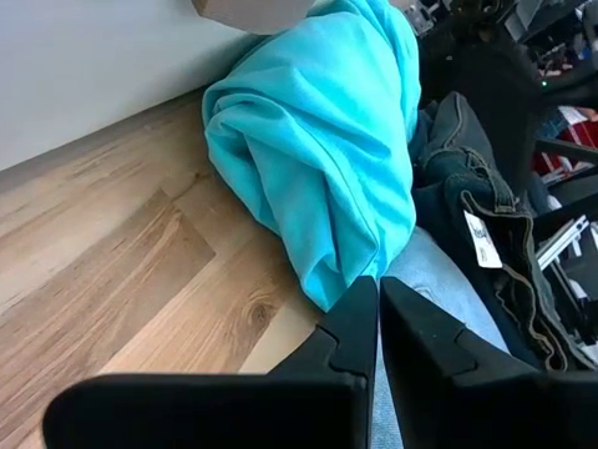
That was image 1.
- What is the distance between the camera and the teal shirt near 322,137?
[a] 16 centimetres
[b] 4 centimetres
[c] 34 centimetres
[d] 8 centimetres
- [a]
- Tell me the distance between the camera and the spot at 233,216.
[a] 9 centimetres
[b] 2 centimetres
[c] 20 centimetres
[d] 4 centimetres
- [c]
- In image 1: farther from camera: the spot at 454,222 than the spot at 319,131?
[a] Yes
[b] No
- [a]
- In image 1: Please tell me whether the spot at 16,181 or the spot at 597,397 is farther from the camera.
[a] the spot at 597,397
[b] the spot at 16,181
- [b]
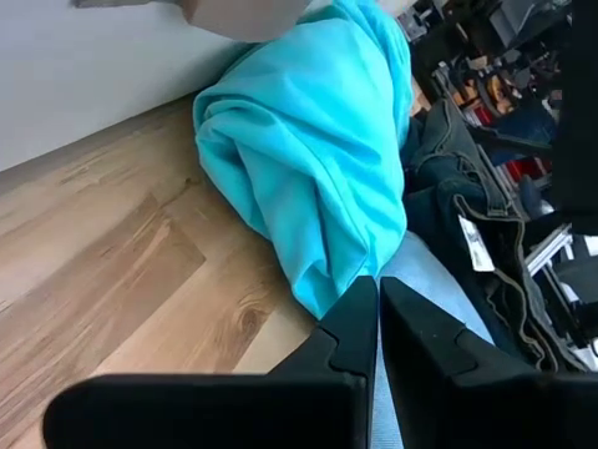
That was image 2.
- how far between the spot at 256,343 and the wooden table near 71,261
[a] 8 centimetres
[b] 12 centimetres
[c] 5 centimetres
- [a]
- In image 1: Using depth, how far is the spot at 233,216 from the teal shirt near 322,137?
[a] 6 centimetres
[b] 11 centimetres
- [a]
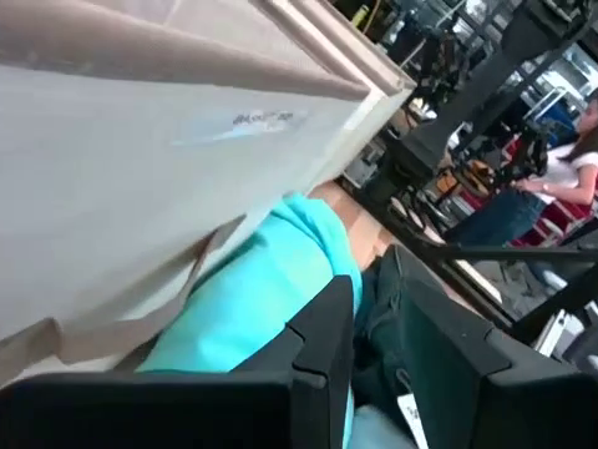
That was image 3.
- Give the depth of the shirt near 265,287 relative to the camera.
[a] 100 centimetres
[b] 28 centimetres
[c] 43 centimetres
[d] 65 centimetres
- [b]
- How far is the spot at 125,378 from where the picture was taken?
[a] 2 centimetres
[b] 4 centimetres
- [b]
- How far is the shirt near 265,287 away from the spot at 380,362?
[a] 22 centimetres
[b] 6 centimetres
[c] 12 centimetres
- [c]
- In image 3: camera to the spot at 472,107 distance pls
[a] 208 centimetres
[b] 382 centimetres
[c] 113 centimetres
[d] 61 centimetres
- [d]
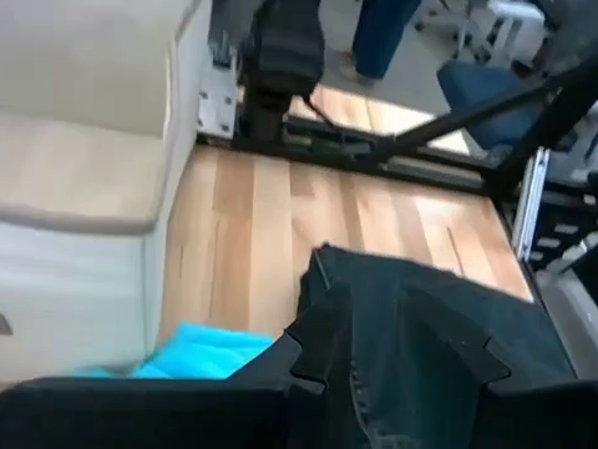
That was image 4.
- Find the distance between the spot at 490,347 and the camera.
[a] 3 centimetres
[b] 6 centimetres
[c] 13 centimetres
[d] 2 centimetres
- [b]
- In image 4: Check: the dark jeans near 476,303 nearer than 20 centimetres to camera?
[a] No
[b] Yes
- [a]
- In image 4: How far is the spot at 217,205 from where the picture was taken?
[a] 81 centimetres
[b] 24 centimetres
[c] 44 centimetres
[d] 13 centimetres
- [c]
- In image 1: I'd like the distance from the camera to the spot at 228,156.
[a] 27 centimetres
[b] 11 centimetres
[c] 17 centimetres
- [c]
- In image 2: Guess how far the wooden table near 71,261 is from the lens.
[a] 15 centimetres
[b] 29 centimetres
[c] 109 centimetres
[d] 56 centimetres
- [a]
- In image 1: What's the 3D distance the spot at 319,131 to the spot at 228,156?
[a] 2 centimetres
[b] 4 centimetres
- [b]
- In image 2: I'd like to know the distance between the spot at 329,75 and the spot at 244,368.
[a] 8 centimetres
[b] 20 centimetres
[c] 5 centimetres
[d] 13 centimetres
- [d]
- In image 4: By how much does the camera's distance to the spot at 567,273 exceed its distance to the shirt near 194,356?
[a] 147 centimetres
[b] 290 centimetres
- [a]
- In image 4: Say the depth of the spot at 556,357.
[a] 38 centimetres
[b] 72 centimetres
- [a]
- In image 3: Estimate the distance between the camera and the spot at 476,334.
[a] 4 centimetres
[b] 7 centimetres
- [b]
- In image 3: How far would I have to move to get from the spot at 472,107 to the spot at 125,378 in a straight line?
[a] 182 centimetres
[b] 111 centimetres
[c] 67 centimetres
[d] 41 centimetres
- [c]
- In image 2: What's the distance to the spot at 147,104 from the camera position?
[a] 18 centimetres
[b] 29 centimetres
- [a]
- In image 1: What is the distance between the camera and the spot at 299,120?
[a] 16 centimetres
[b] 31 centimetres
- [a]
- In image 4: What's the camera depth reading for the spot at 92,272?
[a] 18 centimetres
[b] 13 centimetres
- [a]
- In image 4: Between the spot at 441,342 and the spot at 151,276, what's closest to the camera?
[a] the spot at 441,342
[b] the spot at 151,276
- [a]
